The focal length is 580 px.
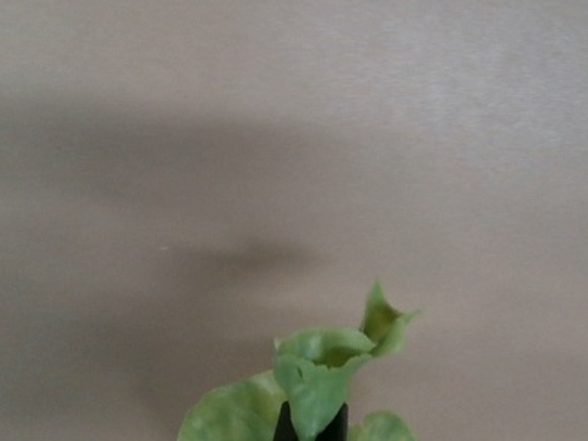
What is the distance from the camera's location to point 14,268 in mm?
249

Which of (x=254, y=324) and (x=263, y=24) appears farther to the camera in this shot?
(x=254, y=324)

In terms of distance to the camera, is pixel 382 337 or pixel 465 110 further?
pixel 465 110

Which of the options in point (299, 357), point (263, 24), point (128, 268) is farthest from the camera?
point (128, 268)

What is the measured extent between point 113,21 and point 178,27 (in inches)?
0.98

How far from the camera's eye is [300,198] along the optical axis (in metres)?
0.24

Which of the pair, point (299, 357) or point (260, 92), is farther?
point (260, 92)

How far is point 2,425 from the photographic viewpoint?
263 mm

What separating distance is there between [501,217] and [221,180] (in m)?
0.12

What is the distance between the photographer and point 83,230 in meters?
0.25

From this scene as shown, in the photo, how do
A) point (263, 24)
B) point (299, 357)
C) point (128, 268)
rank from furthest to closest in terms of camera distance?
point (128, 268) > point (263, 24) > point (299, 357)

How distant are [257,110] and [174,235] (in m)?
0.06

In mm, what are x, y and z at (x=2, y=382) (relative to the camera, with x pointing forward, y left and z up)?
(259, 125, -70)

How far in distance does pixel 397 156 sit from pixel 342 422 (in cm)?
12.1

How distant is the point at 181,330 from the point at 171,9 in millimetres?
131

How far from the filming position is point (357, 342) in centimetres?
15.9

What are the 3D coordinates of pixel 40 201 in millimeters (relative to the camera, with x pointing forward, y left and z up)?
(244, 102, 8)

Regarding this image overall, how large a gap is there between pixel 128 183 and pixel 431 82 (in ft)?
0.42

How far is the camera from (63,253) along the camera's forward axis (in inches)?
9.75

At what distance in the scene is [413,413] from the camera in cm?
25.4

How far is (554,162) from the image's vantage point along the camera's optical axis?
232 mm

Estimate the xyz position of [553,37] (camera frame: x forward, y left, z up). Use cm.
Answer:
(22.3, -10.5, 7.4)

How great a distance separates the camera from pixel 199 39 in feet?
0.75
